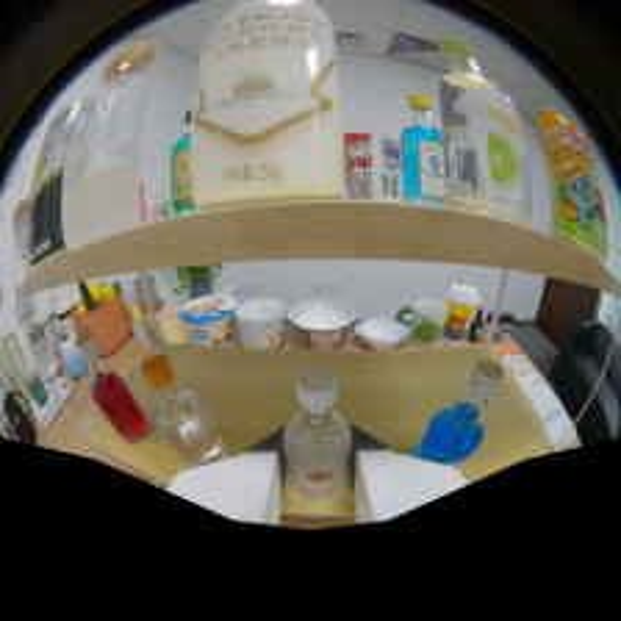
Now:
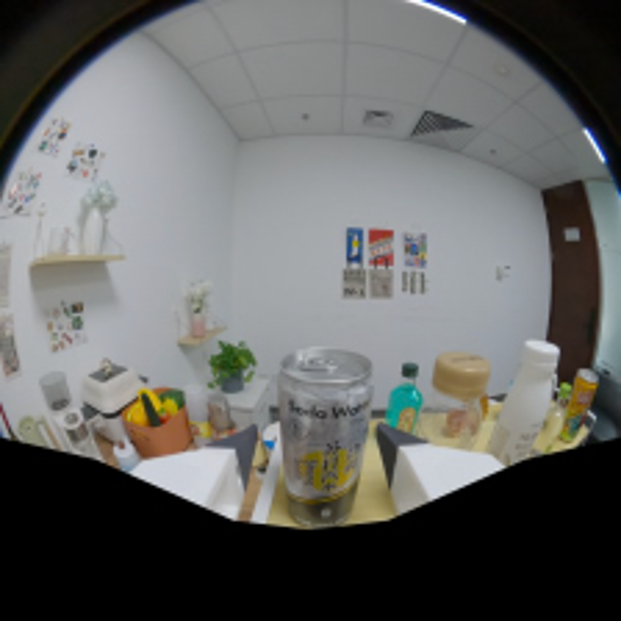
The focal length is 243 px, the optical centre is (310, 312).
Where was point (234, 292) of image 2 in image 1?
hidden
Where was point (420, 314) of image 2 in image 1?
hidden
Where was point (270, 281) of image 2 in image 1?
hidden
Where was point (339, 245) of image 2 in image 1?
hidden
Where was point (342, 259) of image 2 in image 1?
hidden
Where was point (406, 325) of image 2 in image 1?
hidden
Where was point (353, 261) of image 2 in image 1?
hidden
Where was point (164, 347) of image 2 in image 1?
hidden
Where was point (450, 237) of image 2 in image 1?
hidden
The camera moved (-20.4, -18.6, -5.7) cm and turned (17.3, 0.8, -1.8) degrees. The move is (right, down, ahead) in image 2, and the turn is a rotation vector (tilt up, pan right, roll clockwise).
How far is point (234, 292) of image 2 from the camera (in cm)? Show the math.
Match in image 1: hidden, so can't triangulate
Estimated depth ≈ 198.2 cm
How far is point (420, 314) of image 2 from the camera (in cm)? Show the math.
Match in image 1: hidden, so can't triangulate
Estimated depth ≈ 189.7 cm
